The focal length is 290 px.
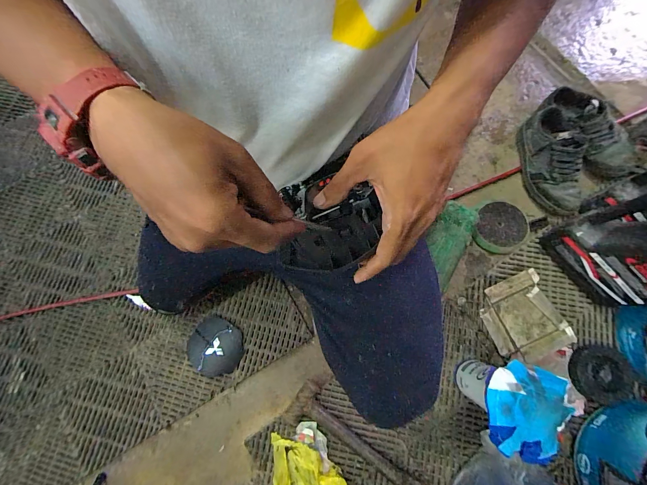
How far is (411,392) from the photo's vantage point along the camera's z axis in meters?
0.359

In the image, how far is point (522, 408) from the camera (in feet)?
1.468

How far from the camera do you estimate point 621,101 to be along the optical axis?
0.831 metres

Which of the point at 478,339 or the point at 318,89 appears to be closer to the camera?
the point at 318,89

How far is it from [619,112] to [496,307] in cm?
68.4

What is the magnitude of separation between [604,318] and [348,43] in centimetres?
85.1

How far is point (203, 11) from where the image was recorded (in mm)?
201

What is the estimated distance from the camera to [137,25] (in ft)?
0.704

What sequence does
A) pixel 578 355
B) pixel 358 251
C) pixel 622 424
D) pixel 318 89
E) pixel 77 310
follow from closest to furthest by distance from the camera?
pixel 318 89 → pixel 358 251 → pixel 622 424 → pixel 578 355 → pixel 77 310

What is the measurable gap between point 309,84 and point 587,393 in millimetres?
843

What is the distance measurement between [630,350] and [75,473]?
126.0 centimetres

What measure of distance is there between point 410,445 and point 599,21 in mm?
1352

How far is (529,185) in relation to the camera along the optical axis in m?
0.763

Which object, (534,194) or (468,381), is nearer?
(468,381)

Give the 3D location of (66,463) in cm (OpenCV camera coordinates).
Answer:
(-58.1, 50.0, 65.7)

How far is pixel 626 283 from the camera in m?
0.578

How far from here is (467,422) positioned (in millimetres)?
646

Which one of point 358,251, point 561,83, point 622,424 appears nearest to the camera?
point 358,251

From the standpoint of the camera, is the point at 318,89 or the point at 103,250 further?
the point at 103,250

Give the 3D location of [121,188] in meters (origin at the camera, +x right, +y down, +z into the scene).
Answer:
(-0.580, -0.155, 0.833)

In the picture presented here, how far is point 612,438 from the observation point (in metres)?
0.569

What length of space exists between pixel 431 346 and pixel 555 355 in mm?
492

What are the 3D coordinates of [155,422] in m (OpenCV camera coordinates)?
(-0.392, 0.420, 0.678)
